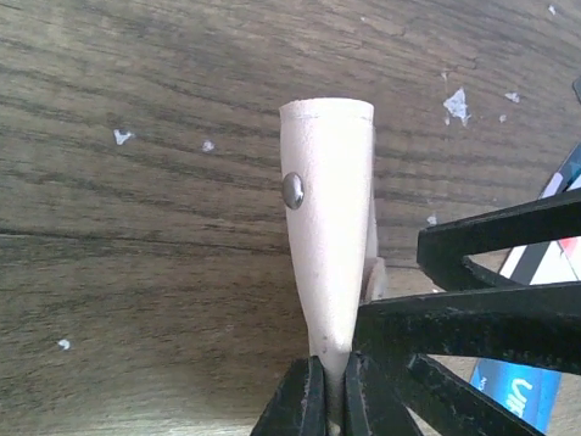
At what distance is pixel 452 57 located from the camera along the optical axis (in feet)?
0.724

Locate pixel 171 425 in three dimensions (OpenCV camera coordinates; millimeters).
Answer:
(-35, 62, 146)

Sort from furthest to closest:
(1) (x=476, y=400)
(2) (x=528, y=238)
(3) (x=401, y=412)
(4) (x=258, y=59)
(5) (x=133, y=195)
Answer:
(4) (x=258, y=59)
(5) (x=133, y=195)
(2) (x=528, y=238)
(1) (x=476, y=400)
(3) (x=401, y=412)

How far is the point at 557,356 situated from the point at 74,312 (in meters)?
0.123

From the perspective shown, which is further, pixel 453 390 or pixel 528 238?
pixel 528 238

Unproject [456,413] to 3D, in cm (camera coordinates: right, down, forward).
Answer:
(3.4, 4.0, 9.6)

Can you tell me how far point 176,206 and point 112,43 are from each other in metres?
0.055

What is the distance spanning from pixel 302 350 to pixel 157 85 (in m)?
0.101

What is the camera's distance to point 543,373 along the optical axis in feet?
0.713

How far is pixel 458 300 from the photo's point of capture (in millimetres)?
91

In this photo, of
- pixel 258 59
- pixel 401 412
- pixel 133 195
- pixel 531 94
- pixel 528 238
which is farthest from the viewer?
pixel 531 94

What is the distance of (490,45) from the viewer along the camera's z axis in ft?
0.769

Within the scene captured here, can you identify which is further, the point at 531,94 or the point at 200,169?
the point at 531,94

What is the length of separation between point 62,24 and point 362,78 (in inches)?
4.29

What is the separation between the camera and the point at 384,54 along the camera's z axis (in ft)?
0.664

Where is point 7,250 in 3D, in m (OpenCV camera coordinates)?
(-0.076, 0.009, 0.135)

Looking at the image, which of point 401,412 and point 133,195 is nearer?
point 401,412

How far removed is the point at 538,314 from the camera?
7.6cm

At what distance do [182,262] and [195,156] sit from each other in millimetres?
35

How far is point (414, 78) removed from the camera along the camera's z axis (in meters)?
0.208

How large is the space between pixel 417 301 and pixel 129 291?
3.48 inches

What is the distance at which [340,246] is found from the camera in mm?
86

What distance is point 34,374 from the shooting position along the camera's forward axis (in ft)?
0.438
